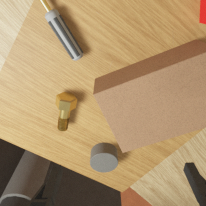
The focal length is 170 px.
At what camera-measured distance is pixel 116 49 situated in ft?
0.904

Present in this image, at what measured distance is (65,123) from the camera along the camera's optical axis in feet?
1.050

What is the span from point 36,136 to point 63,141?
0.055 m

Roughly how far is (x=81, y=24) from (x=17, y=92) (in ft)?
0.536

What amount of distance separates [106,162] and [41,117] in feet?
0.523

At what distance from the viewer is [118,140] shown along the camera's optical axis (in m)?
0.293

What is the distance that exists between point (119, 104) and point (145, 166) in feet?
0.751

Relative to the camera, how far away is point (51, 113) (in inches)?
13.35

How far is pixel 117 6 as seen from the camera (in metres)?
0.245

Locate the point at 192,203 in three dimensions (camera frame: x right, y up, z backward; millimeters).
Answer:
(258, -291, -495)

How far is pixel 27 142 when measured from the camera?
1.236ft

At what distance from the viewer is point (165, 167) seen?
41.7cm

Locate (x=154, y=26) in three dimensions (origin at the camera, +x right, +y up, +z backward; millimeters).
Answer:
(78, 114, -258)

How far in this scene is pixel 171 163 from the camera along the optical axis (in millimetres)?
410

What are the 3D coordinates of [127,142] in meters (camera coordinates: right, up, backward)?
(0.041, -0.067, -0.295)

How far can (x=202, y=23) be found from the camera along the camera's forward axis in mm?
246
